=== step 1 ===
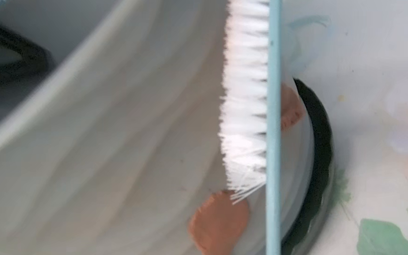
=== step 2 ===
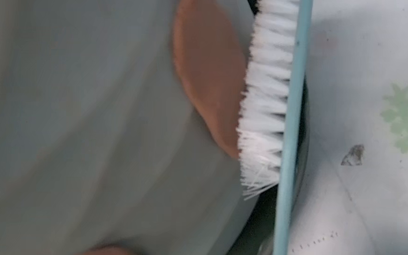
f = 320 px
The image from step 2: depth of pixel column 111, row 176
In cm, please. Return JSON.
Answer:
{"value_cm": 7.6}
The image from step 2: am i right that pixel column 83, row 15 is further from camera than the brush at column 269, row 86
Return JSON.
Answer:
{"value": false}
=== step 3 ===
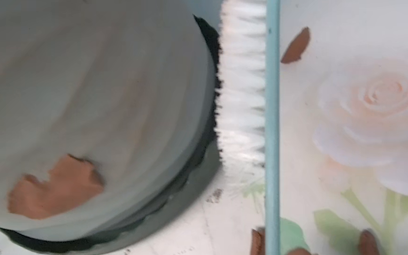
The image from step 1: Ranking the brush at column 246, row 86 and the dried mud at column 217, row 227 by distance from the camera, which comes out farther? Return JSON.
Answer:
{"value": "dried mud"}
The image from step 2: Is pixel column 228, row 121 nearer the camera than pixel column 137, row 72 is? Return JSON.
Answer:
{"value": false}
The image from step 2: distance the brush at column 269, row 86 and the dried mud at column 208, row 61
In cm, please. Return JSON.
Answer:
{"value_cm": 1.9}
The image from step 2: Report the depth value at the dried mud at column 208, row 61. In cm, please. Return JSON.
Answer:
{"value_cm": 9.3}
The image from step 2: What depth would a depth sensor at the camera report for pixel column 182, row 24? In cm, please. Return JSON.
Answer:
{"value_cm": 8.4}
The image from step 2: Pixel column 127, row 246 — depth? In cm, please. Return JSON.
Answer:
{"value_cm": 8.8}
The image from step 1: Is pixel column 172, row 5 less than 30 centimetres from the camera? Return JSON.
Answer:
{"value": true}
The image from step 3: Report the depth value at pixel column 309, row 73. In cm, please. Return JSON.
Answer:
{"value_cm": 25.4}
